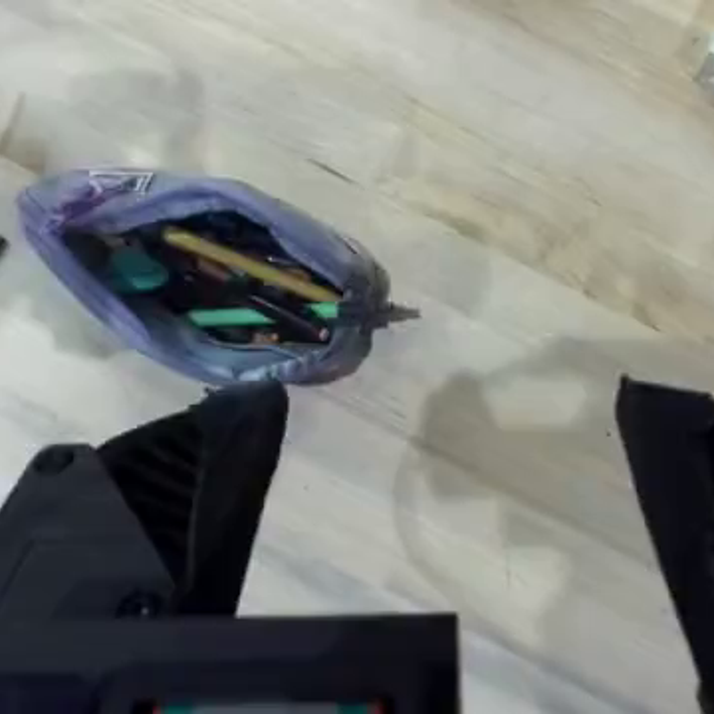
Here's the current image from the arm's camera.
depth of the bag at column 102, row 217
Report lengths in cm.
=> ~39.5 cm.
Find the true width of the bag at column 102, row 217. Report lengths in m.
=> ~0.106 m.
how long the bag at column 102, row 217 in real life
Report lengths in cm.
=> ~21.6 cm.
